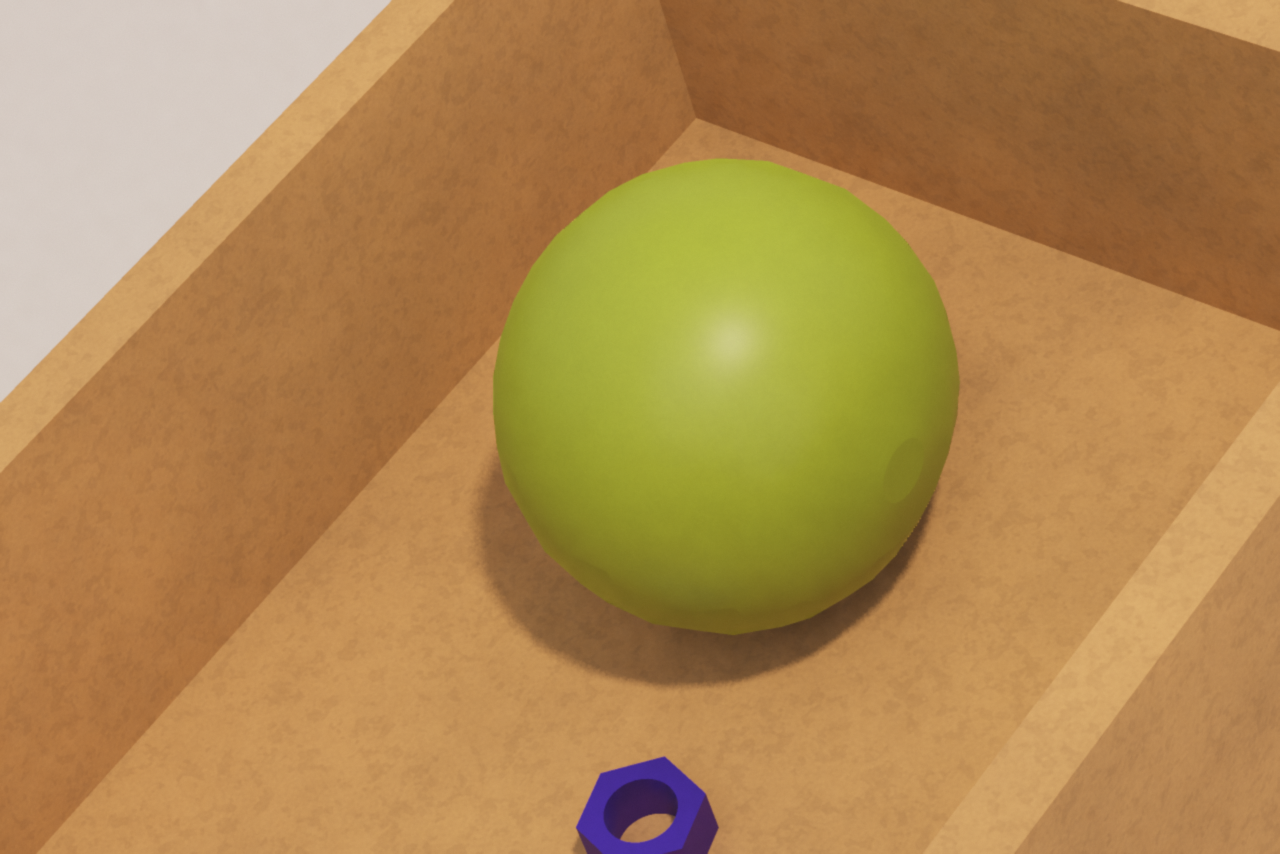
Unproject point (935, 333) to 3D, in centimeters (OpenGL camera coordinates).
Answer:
(4.8, 1.5, -58.8)

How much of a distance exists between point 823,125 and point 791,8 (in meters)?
0.030

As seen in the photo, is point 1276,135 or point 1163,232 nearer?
point 1276,135

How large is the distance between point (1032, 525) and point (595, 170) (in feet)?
0.398

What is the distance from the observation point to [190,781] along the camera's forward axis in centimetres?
62.8

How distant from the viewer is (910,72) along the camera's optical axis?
650mm

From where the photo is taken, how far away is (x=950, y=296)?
0.661 metres

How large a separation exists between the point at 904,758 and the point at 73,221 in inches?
9.26

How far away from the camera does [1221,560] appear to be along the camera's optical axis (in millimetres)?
515

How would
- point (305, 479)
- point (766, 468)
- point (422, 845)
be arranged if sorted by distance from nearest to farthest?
point (766, 468), point (422, 845), point (305, 479)

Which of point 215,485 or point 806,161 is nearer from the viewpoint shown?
point 215,485

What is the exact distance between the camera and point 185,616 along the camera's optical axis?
63.6 centimetres

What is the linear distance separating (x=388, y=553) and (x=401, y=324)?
0.042 metres

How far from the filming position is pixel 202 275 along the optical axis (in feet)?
1.997

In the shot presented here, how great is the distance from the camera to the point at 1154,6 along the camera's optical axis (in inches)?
23.37

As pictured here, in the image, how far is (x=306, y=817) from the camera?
24.29 inches

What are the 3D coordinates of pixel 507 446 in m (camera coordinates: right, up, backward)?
(-0.022, -0.003, -0.590)

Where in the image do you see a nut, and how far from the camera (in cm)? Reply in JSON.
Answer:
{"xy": [642, 799], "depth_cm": 59.7}
